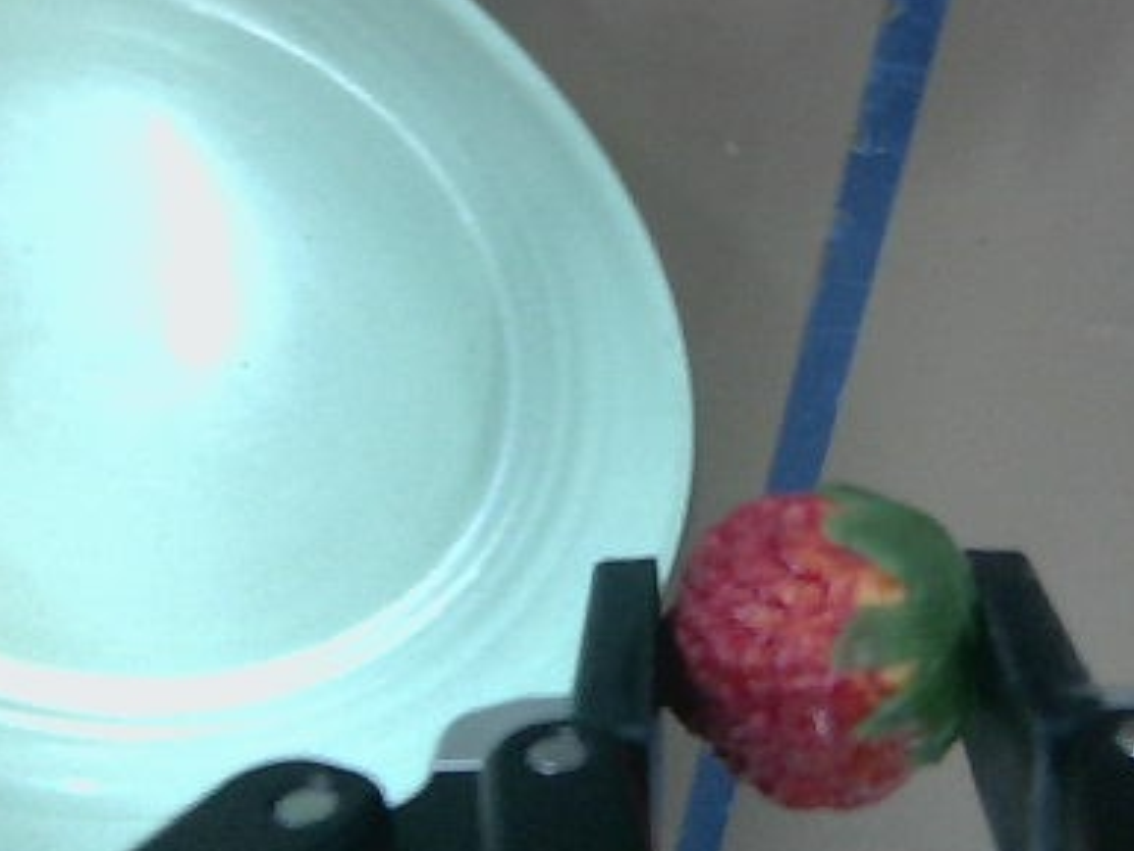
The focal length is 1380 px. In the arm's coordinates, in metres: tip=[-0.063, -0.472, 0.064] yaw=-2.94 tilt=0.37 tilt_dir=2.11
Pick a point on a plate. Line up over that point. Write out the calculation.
Plate: pixel (216, 334)
Spot straight below the gripper: (741, 322)
Gap right in the image ≈ -0.078 m
Gap up in the image ≈ 0.008 m
Image right, in the arm's axes = (cos(yaw), sin(yaw)) = (cos(-2.94), sin(-2.94)) = (-0.980, -0.200)
Image up, in the arm's axes = (-sin(yaw), cos(yaw)) = (0.200, -0.980)
Move = gap right * image right + gap up * image up = -0.078 * (-0.980, -0.200) + 0.008 * (0.200, -0.980) = (0.078, 0.008) m
Target = tip + move = (-0.063, -0.472) + (0.078, 0.008) = (0.015, -0.464) m
Length of the move = sqrt(0.078^2 + 0.008^2) = 0.078 m
Lined up before moving (within 0.02 m)? 0.078 >= 0.02, so no
